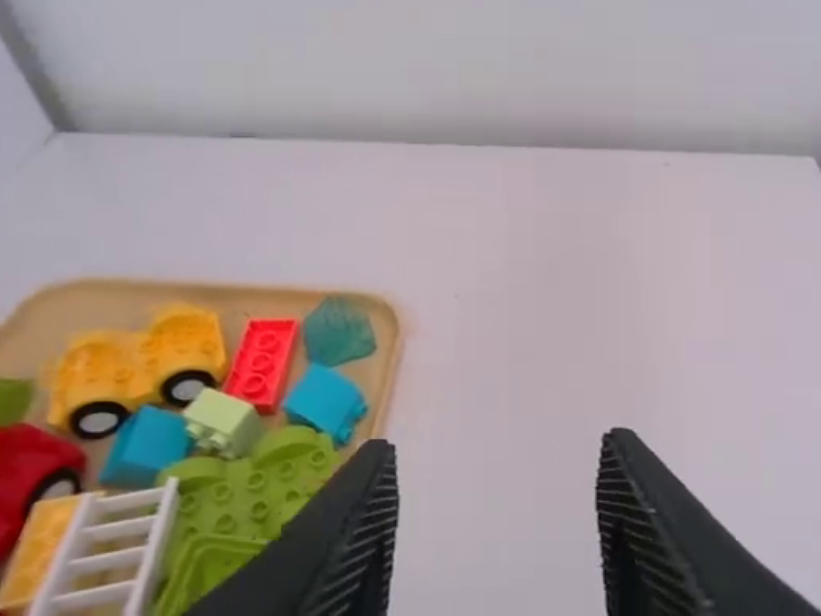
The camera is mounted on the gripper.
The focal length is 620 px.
What is the separation between the fingertips and the red brick located at (264, 364)? approximately 31.4 cm
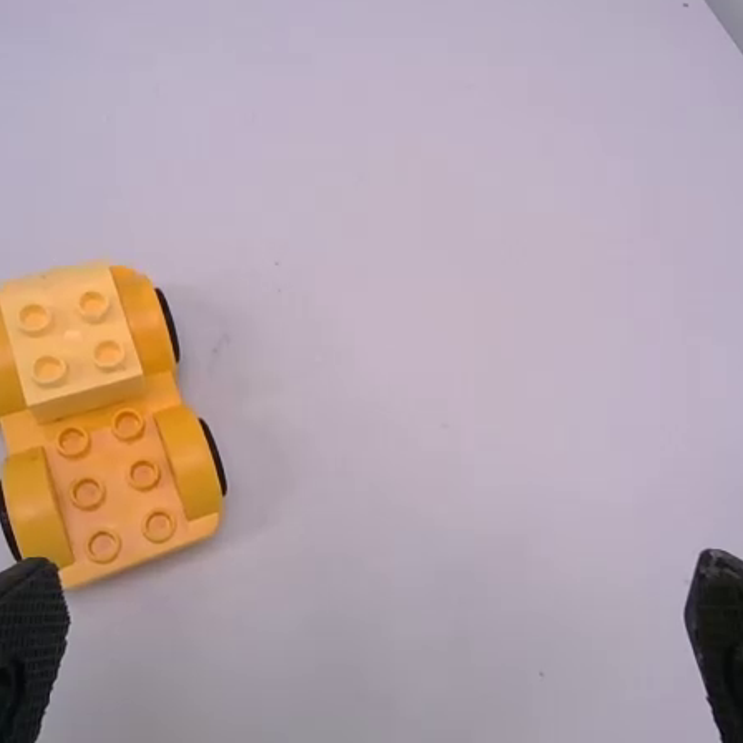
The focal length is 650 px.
What is the separation between the fingertips and the paler yellow studded block located at (72, 344)? approximately 12.7 cm
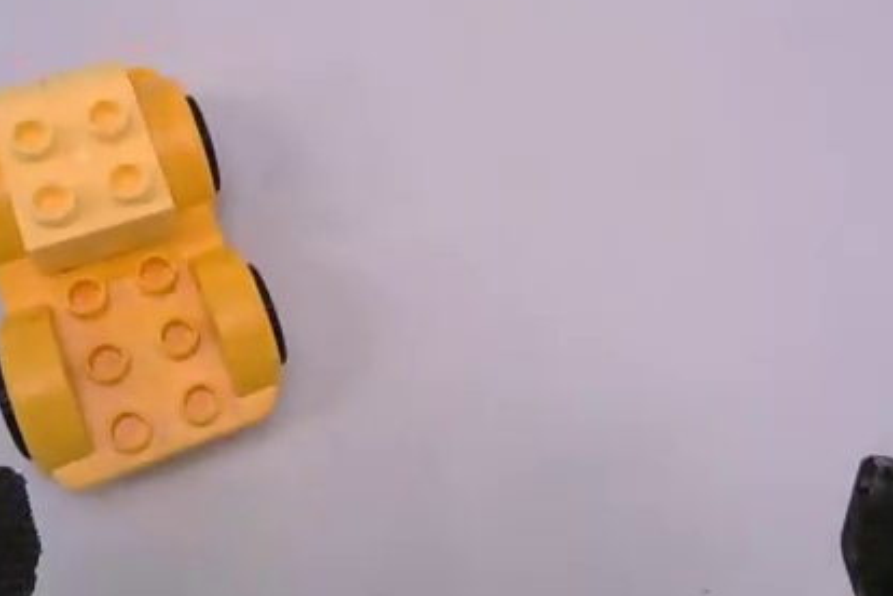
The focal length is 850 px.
What is the separation between the fingertips and the paler yellow block located at (80, 167)? approximately 12.4 cm
